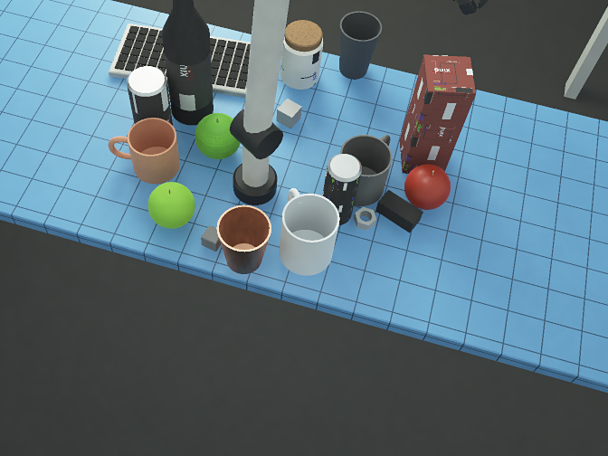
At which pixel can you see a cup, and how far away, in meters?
(357, 50), 1.318 meters

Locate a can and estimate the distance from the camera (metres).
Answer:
[148,94], 1.185 metres

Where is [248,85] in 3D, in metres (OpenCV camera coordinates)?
(-0.078, -0.199, 1.028)

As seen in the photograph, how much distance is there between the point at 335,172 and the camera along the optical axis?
3.653ft

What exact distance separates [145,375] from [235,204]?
2.735 feet

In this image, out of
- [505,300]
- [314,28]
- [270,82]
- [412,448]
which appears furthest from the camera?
[412,448]

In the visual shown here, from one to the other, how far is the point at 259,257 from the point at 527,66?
5.789 feet

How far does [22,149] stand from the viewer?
125.7 centimetres

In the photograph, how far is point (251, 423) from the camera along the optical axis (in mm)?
1844

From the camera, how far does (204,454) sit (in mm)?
1796

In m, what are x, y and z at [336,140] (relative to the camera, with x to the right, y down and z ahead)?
(0.057, -0.155, 1.315)

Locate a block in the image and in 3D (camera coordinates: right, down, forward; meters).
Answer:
(399, 211), at (0.156, -0.027, 1.212)

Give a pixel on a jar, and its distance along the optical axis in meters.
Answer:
[301,54], 1.290 meters

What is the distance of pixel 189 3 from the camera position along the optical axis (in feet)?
3.635

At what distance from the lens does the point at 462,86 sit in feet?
3.668

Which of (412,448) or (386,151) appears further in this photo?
(412,448)

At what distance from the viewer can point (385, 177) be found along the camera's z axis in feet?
3.961

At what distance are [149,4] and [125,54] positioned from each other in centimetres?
132.6

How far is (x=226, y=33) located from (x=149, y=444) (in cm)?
100.7

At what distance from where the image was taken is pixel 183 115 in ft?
4.233

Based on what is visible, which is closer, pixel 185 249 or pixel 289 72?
pixel 185 249
